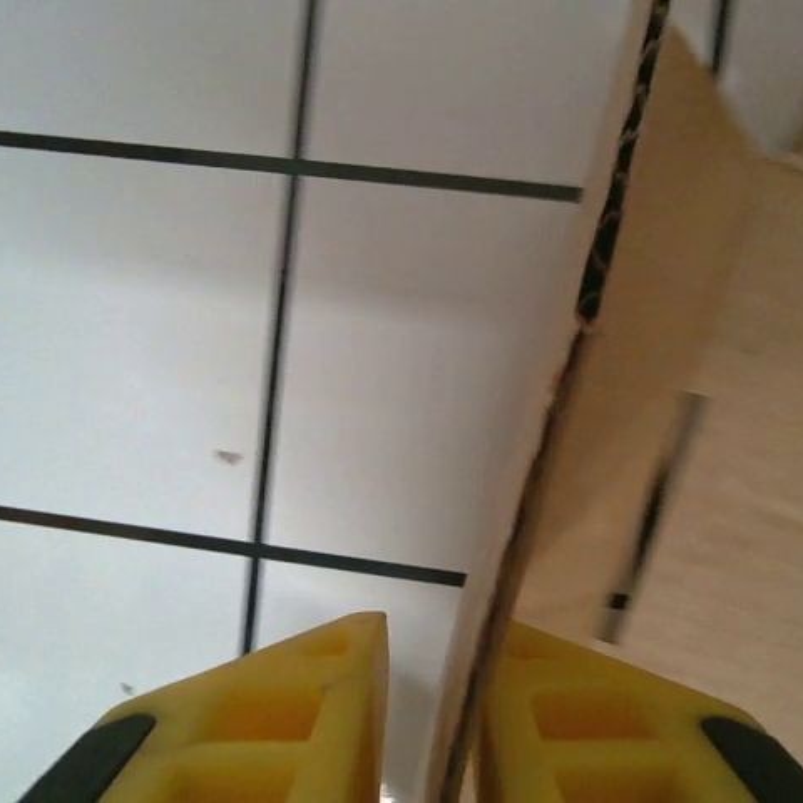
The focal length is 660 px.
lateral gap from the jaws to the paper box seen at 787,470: 0.09 m to the right.
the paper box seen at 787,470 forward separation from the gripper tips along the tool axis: 0.07 m.
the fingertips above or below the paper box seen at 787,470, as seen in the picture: Below.
